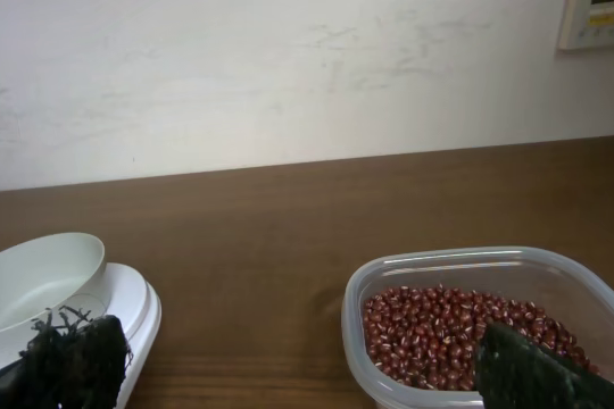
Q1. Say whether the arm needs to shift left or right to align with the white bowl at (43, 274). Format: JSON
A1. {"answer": "left"}

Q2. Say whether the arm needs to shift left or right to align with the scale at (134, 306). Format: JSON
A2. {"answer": "left"}

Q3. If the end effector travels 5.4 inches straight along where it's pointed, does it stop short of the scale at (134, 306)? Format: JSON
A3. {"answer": true}

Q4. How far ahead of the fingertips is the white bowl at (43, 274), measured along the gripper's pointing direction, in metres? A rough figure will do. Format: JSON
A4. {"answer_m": 0.20}

